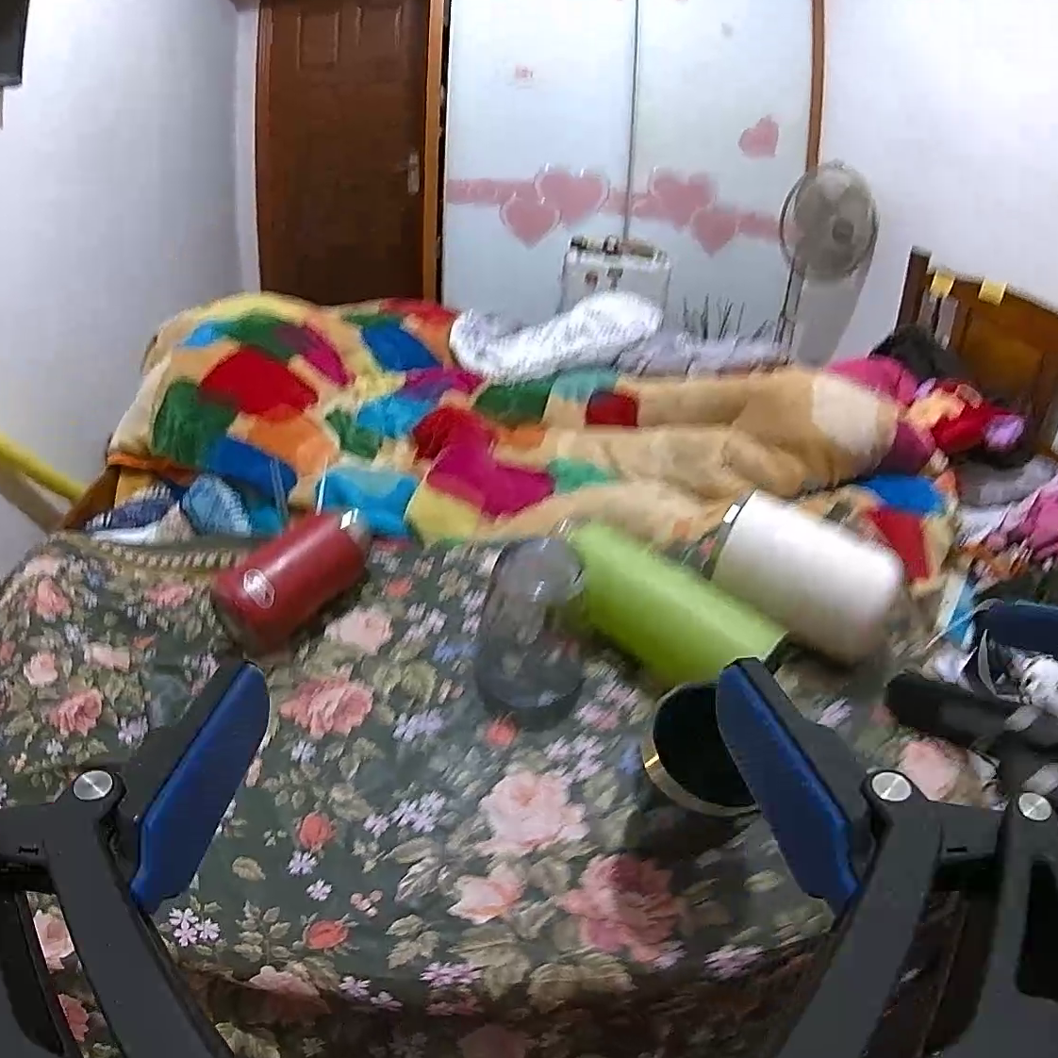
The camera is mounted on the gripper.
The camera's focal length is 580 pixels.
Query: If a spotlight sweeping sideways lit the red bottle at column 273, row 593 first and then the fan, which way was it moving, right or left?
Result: right
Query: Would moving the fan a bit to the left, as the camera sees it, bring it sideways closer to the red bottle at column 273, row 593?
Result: yes
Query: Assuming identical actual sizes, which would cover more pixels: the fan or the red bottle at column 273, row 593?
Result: the red bottle
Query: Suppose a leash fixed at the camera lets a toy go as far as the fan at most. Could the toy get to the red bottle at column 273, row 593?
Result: yes
